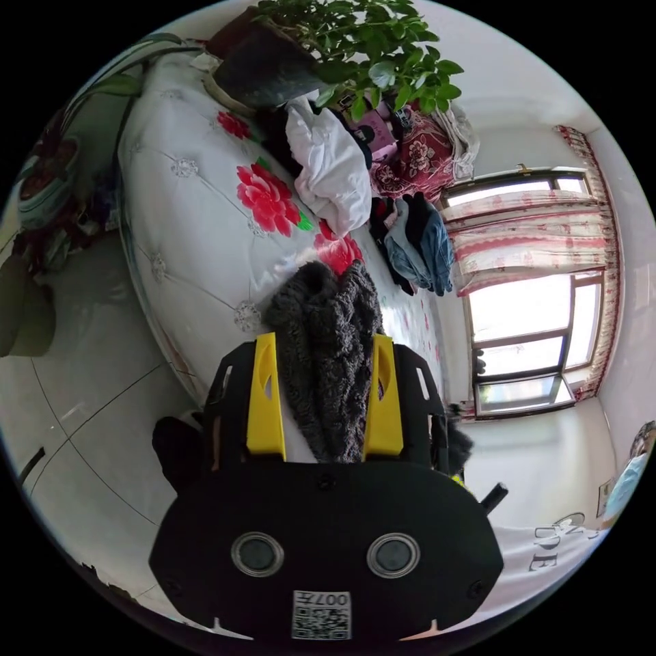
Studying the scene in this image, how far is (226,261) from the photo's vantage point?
0.575 feet

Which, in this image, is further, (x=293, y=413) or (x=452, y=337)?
(x=452, y=337)

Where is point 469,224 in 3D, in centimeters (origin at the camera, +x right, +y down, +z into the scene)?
(125.9, -98.1, 129.1)

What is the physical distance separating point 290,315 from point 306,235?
18.1cm

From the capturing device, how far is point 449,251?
56.8 centimetres

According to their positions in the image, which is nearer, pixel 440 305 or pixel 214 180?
pixel 214 180

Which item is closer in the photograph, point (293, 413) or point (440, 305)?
point (293, 413)

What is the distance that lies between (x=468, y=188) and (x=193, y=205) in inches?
80.74

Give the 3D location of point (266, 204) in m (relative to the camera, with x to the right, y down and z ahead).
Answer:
(-0.091, -0.183, 0.229)

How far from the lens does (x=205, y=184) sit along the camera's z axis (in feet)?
0.490

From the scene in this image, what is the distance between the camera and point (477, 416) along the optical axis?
1.911 m

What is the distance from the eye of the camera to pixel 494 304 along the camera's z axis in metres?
1.796

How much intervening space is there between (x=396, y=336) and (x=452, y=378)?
2130 millimetres

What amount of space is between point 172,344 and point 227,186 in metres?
0.194

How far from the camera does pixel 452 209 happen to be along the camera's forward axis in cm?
131.4

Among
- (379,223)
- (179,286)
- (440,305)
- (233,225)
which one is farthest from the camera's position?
(440,305)

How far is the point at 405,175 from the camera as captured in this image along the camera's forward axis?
70.0 cm

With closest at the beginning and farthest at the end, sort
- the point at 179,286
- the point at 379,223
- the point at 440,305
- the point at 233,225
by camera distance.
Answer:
the point at 179,286 → the point at 233,225 → the point at 379,223 → the point at 440,305

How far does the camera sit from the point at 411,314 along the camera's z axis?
91.7 cm

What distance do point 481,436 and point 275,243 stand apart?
298.0 centimetres

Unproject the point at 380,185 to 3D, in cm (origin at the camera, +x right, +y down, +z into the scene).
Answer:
(26.1, -75.7, 79.3)

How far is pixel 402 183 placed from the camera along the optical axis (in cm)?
74.3
